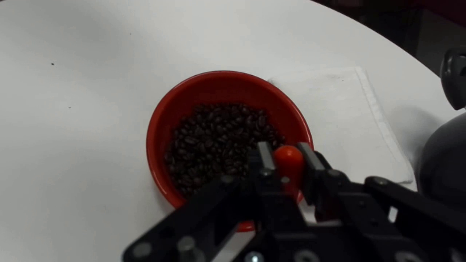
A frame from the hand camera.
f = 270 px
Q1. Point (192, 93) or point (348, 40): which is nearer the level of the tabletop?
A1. point (348, 40)

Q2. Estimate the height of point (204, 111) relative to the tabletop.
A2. 2.9 cm

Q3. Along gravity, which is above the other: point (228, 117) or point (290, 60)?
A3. point (228, 117)

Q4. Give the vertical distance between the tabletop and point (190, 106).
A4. 3.1 cm

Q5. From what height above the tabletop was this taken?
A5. 28.3 cm

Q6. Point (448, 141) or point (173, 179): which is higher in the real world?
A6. point (448, 141)

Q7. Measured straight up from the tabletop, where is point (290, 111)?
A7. 4.8 cm

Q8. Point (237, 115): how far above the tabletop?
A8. 2.9 cm

